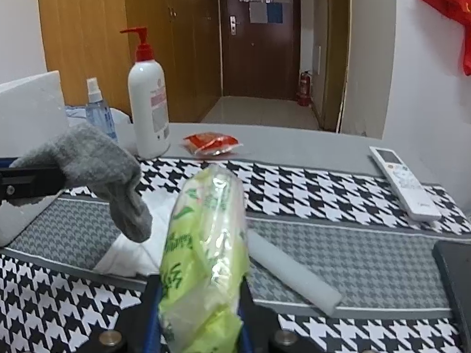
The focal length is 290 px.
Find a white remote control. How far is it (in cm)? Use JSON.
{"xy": [413, 197], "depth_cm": 27.8}
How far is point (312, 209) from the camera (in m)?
0.304
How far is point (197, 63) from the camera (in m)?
2.483
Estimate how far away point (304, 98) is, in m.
3.222
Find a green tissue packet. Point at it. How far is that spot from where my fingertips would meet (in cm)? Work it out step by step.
Where the fingertips would meet: at (199, 288), depth ≈ 12.9 cm
Green tissue packet: at (205, 257), depth ≈ 10.3 cm
Forward = object depth - fingertip depth = 10.3 - 12.9 = -2.6 cm
Right of the fingertips ≈ 0.2 cm
Down from the fingertips ≈ -1.9 cm
Distance = √(forward² + right² + down²) = √((-2.6)² + 0.2² + (-1.9)²) = 3.2 cm
